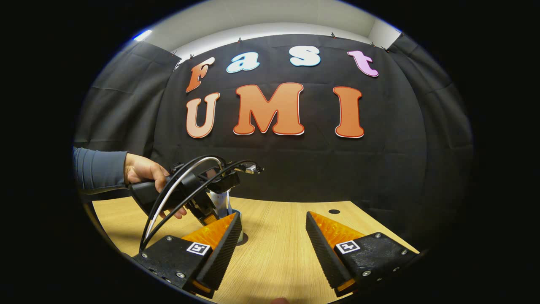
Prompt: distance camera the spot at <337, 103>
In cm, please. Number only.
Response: 53

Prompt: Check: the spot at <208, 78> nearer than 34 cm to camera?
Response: No.

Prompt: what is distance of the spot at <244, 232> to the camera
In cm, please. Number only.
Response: 37

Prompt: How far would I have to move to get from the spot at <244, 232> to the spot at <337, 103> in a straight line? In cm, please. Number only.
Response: 71

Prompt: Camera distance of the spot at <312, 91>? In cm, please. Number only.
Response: 56

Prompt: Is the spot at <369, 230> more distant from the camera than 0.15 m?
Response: Yes.

